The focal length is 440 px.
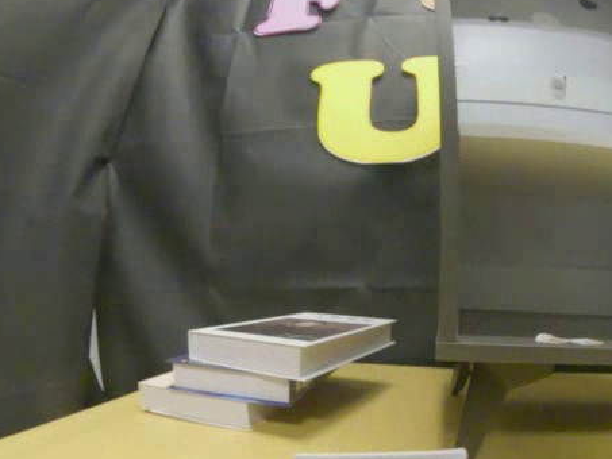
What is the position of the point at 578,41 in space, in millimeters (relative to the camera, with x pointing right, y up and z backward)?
(461, 439, -618)

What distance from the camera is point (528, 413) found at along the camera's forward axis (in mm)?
457

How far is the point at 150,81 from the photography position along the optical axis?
3.430 ft

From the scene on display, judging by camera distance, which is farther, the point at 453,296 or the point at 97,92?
the point at 97,92

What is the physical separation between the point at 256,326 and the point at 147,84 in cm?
84.7

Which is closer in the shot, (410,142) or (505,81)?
(505,81)

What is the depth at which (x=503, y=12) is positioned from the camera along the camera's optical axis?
67.0 centimetres

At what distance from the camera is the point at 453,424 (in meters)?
0.465

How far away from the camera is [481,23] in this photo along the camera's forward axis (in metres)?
0.679

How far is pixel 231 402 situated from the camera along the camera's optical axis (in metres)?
0.482

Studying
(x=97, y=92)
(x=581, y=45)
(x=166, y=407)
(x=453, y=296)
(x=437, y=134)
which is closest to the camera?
(x=453, y=296)

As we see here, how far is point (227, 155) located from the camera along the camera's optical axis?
0.973 m

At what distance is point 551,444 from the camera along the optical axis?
0.357m

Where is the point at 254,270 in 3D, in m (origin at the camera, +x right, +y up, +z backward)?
(-0.110, -0.096, -0.913)

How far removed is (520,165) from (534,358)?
0.230m

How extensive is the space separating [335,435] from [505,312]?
1.007 ft

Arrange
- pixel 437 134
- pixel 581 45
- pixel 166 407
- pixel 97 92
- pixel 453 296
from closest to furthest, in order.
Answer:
pixel 453 296 < pixel 166 407 < pixel 581 45 < pixel 437 134 < pixel 97 92

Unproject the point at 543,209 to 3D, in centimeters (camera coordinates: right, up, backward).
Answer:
(33.8, 4.8, -56.1)

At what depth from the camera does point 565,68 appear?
621 millimetres

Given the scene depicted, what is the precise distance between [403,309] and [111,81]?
97.2 cm

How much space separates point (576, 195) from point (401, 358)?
49.5 centimetres

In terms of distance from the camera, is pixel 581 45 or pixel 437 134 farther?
pixel 437 134

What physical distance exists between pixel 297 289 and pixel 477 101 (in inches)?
21.09
